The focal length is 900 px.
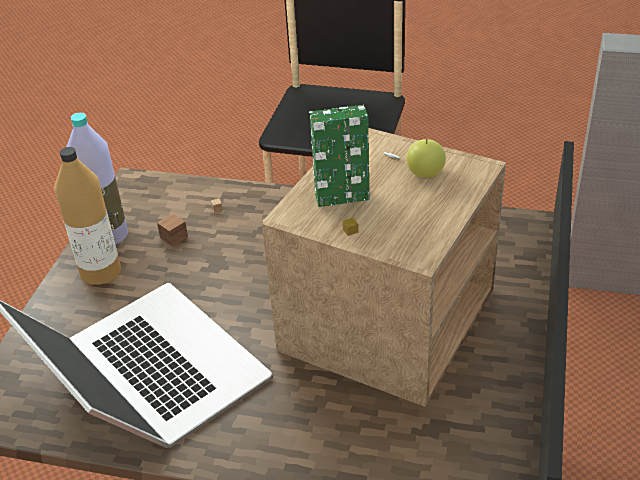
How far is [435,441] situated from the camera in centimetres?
155.0

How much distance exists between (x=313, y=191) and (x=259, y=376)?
0.362 meters

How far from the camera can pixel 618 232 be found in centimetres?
289.2

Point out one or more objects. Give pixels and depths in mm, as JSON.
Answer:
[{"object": "laptop", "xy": [148, 365], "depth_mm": 1701}, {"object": "cube", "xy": [172, 229], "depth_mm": 1963}]

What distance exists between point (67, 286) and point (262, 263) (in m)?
0.415

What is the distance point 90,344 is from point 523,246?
0.923 meters

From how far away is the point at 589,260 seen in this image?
299.0cm

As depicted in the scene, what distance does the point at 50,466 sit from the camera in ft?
8.589

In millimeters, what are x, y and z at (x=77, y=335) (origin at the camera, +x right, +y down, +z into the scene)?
(-479, 189, 1773)

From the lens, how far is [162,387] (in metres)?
1.657

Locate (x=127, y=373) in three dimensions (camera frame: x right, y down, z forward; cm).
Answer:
(-36.2, 25.1, 168.8)

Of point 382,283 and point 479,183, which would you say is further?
point 479,183

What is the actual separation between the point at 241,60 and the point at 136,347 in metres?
2.912

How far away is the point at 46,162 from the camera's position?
3.831 m

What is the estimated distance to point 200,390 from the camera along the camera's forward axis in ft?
5.408

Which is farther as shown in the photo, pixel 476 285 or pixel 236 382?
pixel 476 285

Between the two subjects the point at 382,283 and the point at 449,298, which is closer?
the point at 382,283

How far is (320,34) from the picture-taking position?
3157 mm
